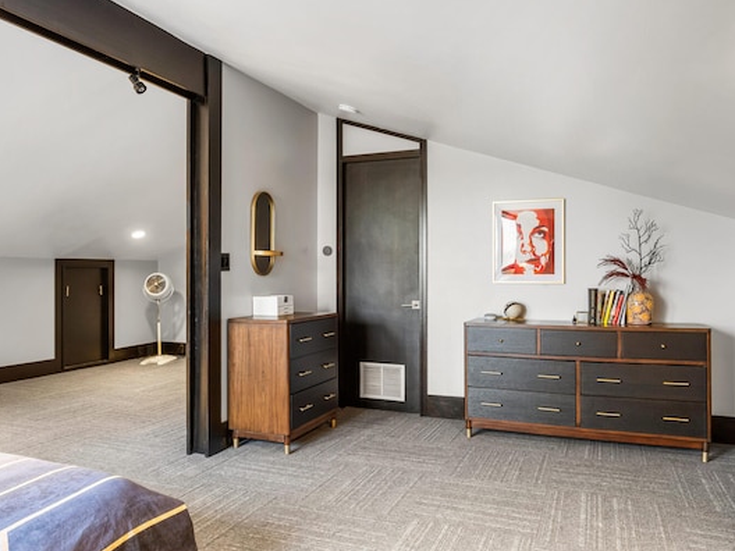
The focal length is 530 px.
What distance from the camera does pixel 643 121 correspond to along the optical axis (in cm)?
235

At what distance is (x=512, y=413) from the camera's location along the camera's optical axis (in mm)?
3860

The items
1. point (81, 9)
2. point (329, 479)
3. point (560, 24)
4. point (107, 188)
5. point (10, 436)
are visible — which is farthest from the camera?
point (107, 188)

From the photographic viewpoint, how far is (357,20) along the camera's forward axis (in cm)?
233

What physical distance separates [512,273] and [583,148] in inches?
54.9

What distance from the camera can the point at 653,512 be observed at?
268 cm

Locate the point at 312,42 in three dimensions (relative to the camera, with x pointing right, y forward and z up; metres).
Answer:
(-0.29, 2.83, 1.23)

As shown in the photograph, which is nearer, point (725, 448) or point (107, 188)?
point (725, 448)

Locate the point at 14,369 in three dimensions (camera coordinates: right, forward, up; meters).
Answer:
(-3.96, 6.03, -1.06)

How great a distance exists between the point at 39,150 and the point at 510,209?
3863mm

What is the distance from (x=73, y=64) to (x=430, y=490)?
3.66 m

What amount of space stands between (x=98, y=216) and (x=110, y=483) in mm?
4799

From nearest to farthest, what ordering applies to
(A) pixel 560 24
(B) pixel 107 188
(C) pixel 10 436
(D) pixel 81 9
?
1. (A) pixel 560 24
2. (D) pixel 81 9
3. (C) pixel 10 436
4. (B) pixel 107 188

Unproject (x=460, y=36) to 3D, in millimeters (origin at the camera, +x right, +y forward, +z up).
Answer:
(369, 2126, 950)

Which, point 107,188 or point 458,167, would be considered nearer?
point 458,167

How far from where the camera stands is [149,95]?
173 inches

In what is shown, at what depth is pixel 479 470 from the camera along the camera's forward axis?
3.29 metres

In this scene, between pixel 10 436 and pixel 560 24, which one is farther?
pixel 10 436

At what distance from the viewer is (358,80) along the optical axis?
3.28m

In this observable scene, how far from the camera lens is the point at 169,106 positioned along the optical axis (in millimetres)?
4650

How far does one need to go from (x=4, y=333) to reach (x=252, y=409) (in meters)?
3.97

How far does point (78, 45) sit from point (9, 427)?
314cm

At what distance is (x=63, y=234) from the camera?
5.95 m
